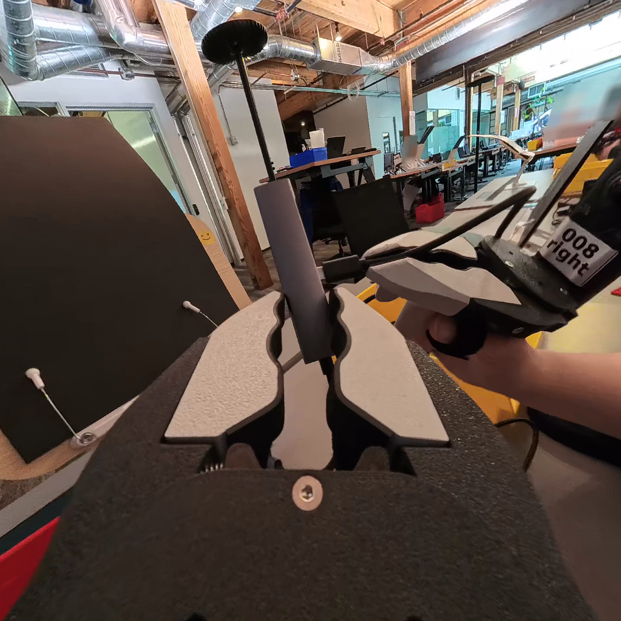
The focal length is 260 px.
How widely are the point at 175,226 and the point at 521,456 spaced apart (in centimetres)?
55.2

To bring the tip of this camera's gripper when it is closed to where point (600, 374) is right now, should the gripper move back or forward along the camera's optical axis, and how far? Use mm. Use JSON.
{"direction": "forward", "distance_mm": 66}

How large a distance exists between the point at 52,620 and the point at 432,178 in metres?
5.48

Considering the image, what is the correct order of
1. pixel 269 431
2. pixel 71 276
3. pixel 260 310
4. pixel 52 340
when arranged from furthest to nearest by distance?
pixel 71 276 → pixel 52 340 → pixel 260 310 → pixel 269 431

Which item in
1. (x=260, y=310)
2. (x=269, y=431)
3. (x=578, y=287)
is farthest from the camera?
(x=578, y=287)

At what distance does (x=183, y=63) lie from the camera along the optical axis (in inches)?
92.96

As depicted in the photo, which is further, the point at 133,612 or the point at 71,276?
the point at 71,276

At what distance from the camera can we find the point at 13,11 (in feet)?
5.76

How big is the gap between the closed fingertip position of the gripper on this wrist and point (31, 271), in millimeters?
360

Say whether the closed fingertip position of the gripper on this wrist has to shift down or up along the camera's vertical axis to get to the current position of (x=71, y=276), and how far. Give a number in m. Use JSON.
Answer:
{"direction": "up", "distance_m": 0.033}

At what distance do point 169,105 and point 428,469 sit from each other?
16.527 ft

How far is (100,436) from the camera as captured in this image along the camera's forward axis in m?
0.29

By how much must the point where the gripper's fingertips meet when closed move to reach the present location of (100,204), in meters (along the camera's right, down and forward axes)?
(-0.292, -0.139, 0.219)

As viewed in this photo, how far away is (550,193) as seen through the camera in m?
0.60

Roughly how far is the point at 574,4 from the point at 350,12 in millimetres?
3143

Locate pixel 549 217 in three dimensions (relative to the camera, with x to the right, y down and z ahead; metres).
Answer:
(1.044, -0.408, 1.140)

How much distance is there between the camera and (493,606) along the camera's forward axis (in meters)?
0.04

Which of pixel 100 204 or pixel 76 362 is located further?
pixel 100 204

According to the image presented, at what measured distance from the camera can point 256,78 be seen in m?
4.56

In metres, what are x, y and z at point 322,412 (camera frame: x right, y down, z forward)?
(0.020, 0.166, 0.424)

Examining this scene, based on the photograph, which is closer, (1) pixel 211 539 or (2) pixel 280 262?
(1) pixel 211 539

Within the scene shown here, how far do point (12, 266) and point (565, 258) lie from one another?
526 mm

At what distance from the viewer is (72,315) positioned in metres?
0.31

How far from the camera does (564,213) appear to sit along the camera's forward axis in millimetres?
1143

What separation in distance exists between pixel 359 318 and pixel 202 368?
60mm

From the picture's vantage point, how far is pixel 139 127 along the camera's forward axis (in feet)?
11.47

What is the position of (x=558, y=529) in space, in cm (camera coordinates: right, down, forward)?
(22.8, 20.1, 23.9)
